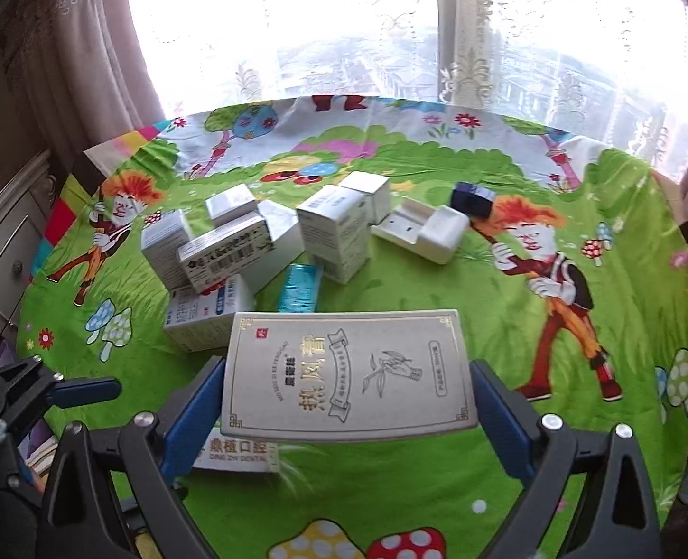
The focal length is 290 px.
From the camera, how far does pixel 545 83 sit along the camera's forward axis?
13.45 inches

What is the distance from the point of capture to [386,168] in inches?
14.88

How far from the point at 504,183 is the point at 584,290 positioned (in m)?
0.184

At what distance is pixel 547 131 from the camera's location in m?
0.366

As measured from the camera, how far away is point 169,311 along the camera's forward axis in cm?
20.1

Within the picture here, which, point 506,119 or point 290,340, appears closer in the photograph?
point 290,340

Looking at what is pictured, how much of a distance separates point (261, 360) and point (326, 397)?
0.028 meters

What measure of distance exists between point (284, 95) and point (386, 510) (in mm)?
640

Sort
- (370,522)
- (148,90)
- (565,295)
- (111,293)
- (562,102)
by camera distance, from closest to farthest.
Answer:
(370,522), (565,295), (111,293), (562,102), (148,90)

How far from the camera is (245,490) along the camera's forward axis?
14.8cm

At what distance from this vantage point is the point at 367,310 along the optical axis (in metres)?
0.232

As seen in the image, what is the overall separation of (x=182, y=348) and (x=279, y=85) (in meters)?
0.520

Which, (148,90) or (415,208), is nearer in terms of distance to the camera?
(415,208)

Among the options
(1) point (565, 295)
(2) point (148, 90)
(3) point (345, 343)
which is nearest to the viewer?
(3) point (345, 343)

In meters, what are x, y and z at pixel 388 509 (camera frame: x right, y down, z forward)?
(0.026, 0.140, 0.135)

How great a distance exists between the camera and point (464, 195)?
0.958ft

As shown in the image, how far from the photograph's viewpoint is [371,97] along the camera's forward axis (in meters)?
0.452

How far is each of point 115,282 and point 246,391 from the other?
0.326m

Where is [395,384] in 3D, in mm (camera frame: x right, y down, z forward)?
(18, 38, 99)

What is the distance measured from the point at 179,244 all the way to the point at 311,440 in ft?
0.595

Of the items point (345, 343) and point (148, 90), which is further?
point (148, 90)

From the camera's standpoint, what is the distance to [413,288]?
0.242 metres

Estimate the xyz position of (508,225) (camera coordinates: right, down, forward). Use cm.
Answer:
(18.3, -6.0, 28.4)
